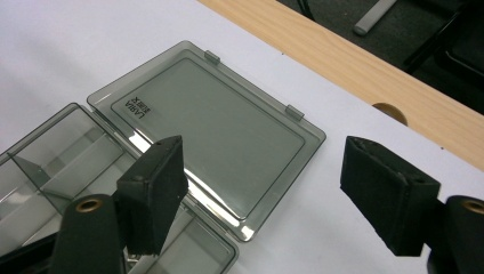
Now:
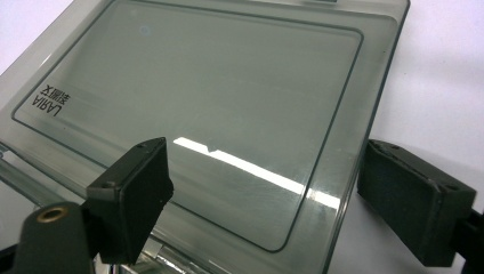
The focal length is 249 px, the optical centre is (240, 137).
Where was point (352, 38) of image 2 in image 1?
[300, 140]
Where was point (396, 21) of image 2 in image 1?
[320, 141]
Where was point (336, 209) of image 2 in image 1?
[268, 213]
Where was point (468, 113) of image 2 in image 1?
[332, 191]
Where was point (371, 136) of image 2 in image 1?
[293, 187]
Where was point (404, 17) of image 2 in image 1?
[323, 141]
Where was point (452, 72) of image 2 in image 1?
[332, 172]
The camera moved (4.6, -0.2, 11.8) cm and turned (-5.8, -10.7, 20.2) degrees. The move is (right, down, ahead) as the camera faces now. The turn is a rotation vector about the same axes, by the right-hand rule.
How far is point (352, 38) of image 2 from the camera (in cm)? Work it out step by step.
Match in image 1: (300, 140)
Lens distortion: small
With the camera's turn undone = (300, 140) rotated by (5.8, 10.7, -20.2) degrees = (344, 84)
Disparity in y = 84 - 38 = 46 px
Pixels from centre = 84 - 137 = -53 px
Depth = (focal length × move down - pixels from centre × move ahead) / disparity = (249 × (-0.2) - (-53) × 11.8) / 46 = (-49.8 - (-625.4)) / 46 = 575.6 / 46 = 12.5 cm
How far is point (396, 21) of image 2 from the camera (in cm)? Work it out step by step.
Match in image 1: (320, 141)
Lens distortion: small
With the camera's turn undone = (320, 141) rotated by (5.8, 10.7, -20.2) degrees = (367, 76)
Disparity in y = 76 - 21 = 55 px
Pixels from centre = 76 - 137 = -61 px
Depth = (focal length × move down - pixels from centre × move ahead) / disparity = (249 × (-0.2) - (-61) × 11.8) / 55 = (-49.8 - (-719.8)) / 55 = 670 / 55 = 12.2 cm
